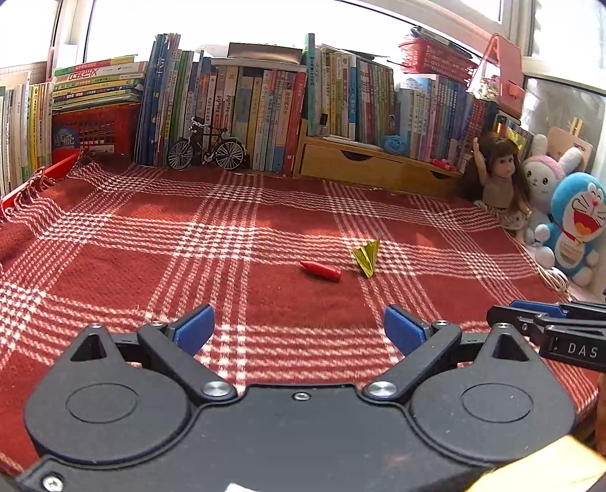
[request] Please tell me the depth of the spot at column 303, row 81 as seen from the camera.
A) 102.6 centimeters B) 51.9 centimeters
[reply] B)
[request] What is the distance between the camera and the spot at column 232, row 218?
A) 128.5 centimeters B) 37.5 centimeters C) 69.5 centimeters
[reply] B)
[request] How far is the spot at column 118, row 101 from me, looking through this camera?
A) 319.9 centimeters B) 43.2 centimeters C) 84.2 centimeters D) 164.1 centimeters
[reply] B)
[request] Report the depth value at the spot at column 270, row 76.
A) 53.2 centimeters B) 169.3 centimeters C) 94.9 centimeters D) 302.2 centimeters
[reply] A)
[request] The spot at column 412, row 388 closer than 2 centimeters to the lens?
A) No B) Yes
[reply] A)
[request] camera distance: the spot at column 165, row 298 less than the spot at column 515, row 342?
A) Yes B) No
[reply] B)
